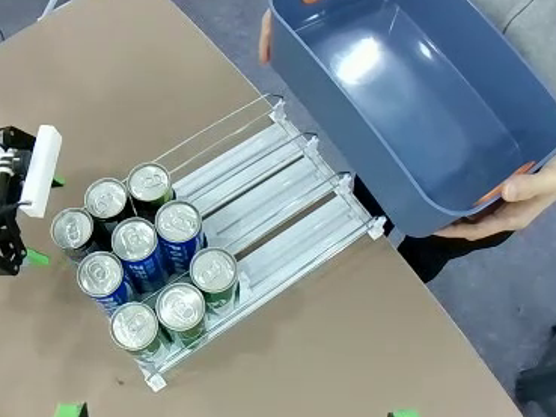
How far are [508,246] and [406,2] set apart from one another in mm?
1398

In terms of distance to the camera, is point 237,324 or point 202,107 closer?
point 237,324

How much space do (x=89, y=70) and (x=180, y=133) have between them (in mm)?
203

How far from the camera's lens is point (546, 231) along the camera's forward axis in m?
1.813

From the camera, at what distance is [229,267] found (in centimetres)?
57.4

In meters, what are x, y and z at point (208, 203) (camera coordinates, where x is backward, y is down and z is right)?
(-0.750, -0.007, -0.096)

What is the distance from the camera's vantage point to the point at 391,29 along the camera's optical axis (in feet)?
1.994

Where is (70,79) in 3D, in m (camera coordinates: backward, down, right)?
(-0.829, -0.220, -0.336)

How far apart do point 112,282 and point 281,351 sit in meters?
0.245

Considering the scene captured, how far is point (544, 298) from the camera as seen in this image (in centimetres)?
171.4

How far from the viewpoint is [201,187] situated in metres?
0.759

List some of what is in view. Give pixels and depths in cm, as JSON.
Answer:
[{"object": "dispenser", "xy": [274, 203], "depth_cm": 75.7}]

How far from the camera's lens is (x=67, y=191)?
0.748 metres

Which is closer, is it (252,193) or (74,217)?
(74,217)

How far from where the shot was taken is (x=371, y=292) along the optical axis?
723mm

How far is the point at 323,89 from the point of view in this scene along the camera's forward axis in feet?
1.675

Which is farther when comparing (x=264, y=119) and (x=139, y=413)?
(x=264, y=119)

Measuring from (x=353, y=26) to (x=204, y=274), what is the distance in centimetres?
33.2
